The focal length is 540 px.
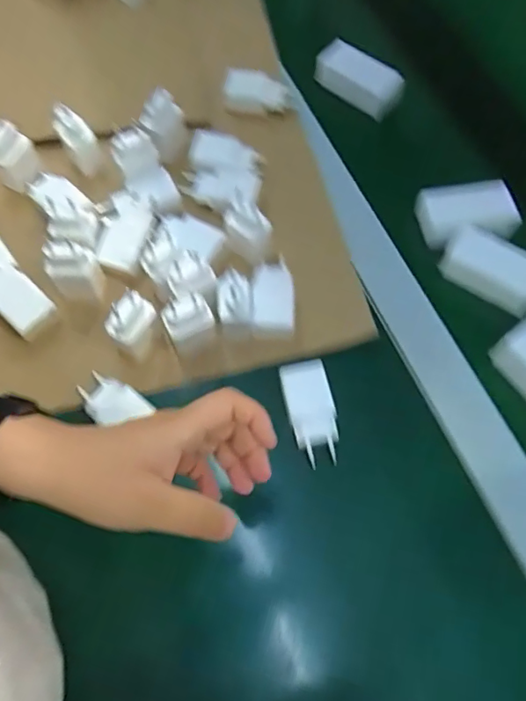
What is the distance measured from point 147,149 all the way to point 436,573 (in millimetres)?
454

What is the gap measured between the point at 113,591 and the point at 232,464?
0.570ft

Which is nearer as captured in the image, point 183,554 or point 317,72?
point 183,554

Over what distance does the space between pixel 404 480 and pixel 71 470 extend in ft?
0.891

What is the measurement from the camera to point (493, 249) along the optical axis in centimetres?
51.5

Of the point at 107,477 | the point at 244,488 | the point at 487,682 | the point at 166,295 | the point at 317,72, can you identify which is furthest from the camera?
the point at 317,72

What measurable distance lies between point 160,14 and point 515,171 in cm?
49.6

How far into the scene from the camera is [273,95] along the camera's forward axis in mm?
597

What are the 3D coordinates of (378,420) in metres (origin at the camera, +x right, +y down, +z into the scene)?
(0.099, 0.060, 0.467)

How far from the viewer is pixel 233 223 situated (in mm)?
497

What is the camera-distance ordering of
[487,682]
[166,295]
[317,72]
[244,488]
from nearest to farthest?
[244,488] → [487,682] → [166,295] → [317,72]

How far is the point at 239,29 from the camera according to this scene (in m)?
0.662

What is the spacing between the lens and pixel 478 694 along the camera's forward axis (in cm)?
39.8

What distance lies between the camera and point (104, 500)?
0.919 ft

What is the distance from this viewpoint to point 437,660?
412mm

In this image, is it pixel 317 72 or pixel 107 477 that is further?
pixel 317 72

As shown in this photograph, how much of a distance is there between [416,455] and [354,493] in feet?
0.199

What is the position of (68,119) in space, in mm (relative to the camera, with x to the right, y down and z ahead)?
(-188, -223, 522)

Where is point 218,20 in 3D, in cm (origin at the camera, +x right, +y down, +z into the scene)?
(-5.7, -42.2, 68.3)

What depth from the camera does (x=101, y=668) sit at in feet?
1.358

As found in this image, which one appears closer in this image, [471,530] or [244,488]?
[244,488]

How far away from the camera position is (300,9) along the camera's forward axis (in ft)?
2.457

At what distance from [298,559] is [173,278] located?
0.829ft
